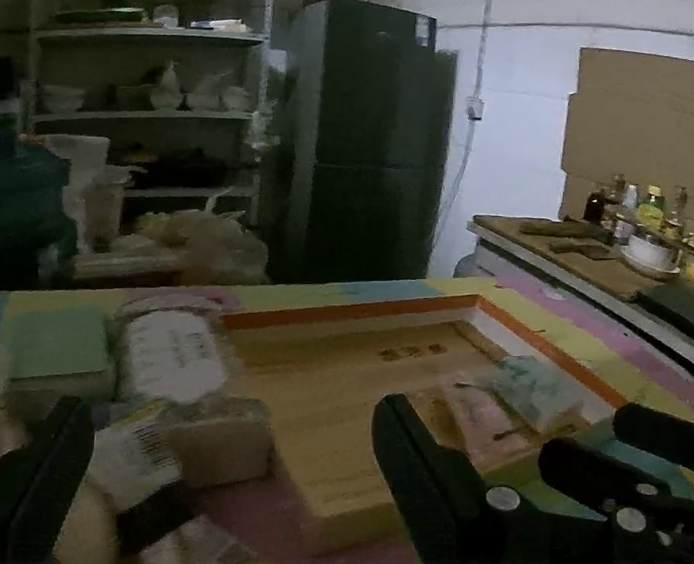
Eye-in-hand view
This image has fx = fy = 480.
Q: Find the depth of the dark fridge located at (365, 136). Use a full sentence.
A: From where the picture was taken, the dark fridge located at (365, 136) is about 203.3 centimetres away.
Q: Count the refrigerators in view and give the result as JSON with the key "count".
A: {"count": 1}
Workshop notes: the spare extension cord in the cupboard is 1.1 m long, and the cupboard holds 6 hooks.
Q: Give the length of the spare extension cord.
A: 1.1 m
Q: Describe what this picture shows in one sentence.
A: Dark gripper fingers reach over a colourful tabletop holding a shallow box and several packaged items, with a shelf rack, a dark fridge and a counter of bottles behind.
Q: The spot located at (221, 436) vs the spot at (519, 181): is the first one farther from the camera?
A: no
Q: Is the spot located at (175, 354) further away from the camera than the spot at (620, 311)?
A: no
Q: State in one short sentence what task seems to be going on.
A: A gripper seems to be sorting or packing small packaged items on a table.
